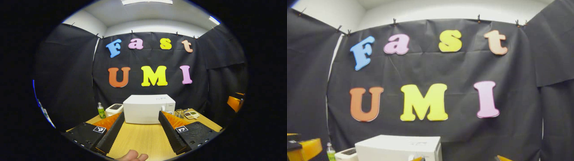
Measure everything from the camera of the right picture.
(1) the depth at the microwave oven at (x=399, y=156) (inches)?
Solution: about 19.5 inches
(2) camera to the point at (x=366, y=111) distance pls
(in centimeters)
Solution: about 98.4 centimeters
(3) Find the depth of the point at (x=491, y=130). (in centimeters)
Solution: about 82.7 centimeters
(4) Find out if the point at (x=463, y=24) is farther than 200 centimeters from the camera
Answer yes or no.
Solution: no
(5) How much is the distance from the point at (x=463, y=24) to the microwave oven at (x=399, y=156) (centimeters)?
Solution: about 122.0 centimeters
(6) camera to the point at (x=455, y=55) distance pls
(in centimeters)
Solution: about 106.0 centimeters
